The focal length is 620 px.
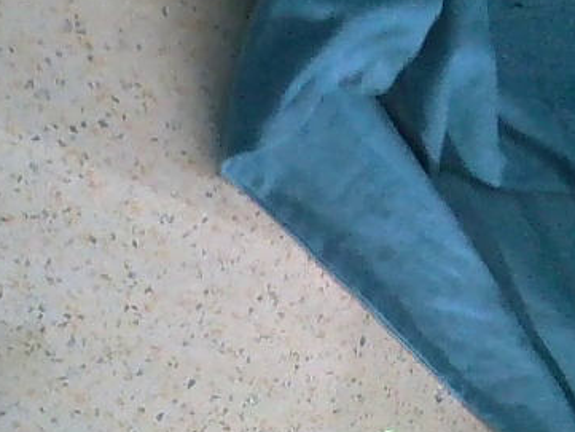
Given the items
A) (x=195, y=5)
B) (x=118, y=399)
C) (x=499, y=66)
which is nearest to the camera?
(x=118, y=399)

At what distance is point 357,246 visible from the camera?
29.9 centimetres

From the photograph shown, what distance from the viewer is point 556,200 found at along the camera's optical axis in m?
0.403

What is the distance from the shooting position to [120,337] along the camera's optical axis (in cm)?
24.5

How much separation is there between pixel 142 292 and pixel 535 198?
0.850 ft

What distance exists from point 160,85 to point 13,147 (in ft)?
0.216

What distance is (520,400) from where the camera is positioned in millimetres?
352

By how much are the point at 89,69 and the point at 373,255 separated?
0.499 feet

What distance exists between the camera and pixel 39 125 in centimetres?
23.7

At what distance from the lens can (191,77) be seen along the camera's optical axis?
0.899 ft

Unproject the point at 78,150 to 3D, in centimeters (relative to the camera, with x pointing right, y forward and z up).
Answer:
(-8.2, 24.4, 2.5)

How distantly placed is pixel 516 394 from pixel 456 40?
205 mm

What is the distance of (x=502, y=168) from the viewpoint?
0.365 meters

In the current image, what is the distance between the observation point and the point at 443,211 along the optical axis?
0.297 meters

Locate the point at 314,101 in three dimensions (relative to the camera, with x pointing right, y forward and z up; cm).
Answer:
(1.1, 25.4, 4.6)

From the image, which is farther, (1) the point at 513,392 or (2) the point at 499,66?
(2) the point at 499,66

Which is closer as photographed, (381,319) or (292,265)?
(292,265)

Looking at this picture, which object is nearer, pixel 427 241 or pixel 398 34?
pixel 398 34

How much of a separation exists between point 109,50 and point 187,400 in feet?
0.485

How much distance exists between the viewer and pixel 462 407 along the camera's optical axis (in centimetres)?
34.6

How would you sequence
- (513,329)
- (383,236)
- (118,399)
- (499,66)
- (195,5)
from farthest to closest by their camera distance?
(499,66), (513,329), (383,236), (195,5), (118,399)

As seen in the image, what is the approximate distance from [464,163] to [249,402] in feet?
0.547

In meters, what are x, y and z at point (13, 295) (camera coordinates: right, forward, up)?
(-0.101, 0.225, -0.029)
